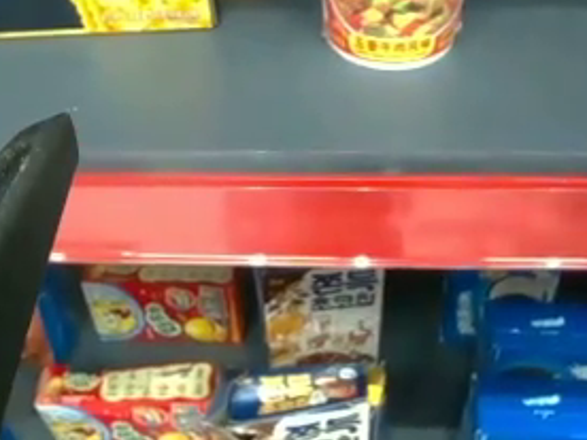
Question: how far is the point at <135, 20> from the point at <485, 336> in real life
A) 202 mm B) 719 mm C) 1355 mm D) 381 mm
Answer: D)

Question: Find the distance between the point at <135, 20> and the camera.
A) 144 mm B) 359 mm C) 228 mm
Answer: B)

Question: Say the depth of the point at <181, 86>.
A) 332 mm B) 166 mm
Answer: A)

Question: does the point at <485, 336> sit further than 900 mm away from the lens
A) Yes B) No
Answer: B)

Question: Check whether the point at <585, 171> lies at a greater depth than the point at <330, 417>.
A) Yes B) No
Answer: B)

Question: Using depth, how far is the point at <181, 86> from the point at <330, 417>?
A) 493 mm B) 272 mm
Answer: B)

